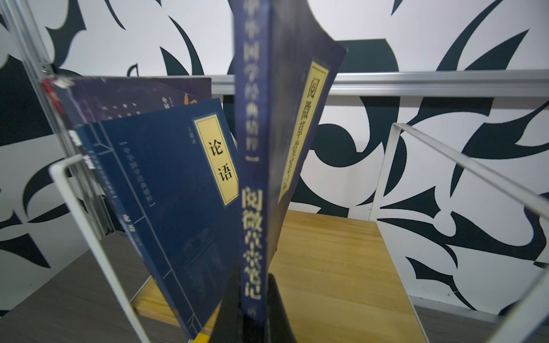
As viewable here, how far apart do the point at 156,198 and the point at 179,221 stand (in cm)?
2.8

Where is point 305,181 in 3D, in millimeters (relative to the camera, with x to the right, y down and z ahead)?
(91, 17, 414)

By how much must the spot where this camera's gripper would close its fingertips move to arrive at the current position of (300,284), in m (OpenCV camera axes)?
(0.044, 0.070, 0.128)

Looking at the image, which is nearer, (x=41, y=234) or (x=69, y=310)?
(x=69, y=310)

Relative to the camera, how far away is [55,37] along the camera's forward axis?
415 millimetres

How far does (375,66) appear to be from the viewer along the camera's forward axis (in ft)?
0.99

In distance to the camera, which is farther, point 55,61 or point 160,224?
point 55,61

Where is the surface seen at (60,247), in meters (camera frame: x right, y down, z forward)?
(-0.556, 0.190, 0.529)

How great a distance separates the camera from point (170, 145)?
16.4cm

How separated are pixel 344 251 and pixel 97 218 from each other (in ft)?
2.35

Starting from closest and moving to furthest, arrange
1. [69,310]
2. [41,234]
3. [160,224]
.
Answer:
[160,224] < [69,310] < [41,234]

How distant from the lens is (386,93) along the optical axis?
28.6 cm

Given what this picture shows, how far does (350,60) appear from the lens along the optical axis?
0.31 m

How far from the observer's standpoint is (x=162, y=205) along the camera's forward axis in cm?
15.7

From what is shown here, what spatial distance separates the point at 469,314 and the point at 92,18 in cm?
95.7

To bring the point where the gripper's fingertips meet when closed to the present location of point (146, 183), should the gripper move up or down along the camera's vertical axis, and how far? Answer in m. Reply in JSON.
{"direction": "up", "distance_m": 0.043}

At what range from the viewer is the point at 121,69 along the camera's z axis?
409 millimetres

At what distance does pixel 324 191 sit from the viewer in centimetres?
41.2

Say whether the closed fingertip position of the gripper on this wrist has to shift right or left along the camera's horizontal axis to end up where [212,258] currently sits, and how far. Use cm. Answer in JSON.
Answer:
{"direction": "left", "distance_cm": 5.0}

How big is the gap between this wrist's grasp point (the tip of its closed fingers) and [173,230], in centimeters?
10.3

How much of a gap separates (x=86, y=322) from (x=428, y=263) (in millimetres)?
707

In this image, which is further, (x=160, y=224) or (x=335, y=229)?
(x=335, y=229)

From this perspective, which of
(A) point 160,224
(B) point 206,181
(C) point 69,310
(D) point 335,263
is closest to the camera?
(A) point 160,224

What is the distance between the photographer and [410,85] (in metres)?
0.28

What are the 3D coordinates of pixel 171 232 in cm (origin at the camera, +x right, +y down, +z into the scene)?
(-7.7, 4.6, 16.3)

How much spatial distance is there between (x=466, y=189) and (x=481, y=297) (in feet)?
0.81

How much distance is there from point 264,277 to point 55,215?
72.0 cm
